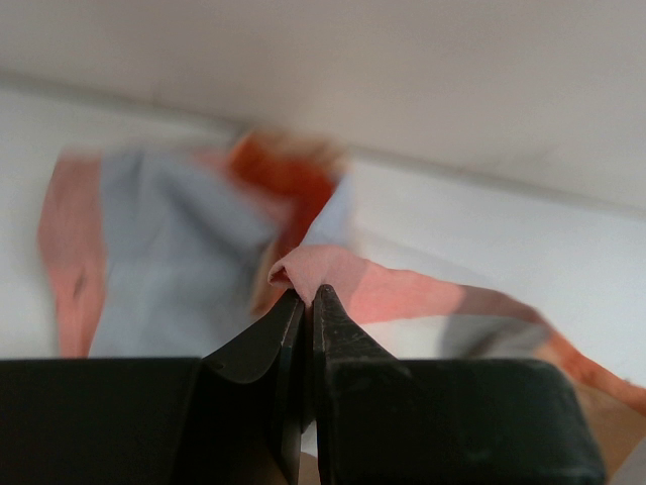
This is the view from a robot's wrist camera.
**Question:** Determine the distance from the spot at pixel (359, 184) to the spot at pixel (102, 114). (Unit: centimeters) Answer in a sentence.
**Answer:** The distance of the spot at pixel (359, 184) from the spot at pixel (102, 114) is about 17.1 cm.

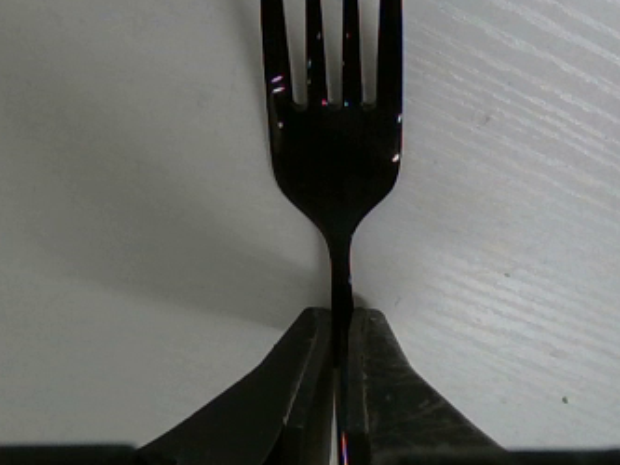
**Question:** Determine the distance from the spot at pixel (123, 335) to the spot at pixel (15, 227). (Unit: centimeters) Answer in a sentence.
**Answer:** The distance of the spot at pixel (123, 335) from the spot at pixel (15, 227) is about 3.0 cm.

